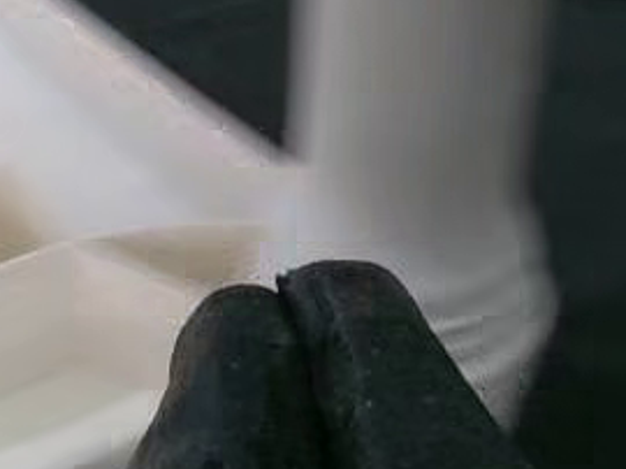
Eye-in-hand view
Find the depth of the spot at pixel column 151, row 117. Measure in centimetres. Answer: I'd estimate 22.0 cm.
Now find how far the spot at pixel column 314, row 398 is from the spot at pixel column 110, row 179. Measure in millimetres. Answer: It's about 148 mm.
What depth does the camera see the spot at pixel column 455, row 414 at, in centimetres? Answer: 7.1 cm from the camera.
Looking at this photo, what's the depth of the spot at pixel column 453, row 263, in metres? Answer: 0.153 m from the camera.
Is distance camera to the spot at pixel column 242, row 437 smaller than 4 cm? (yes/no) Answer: no
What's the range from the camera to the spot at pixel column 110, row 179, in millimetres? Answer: It's roughly 211 mm from the lens.
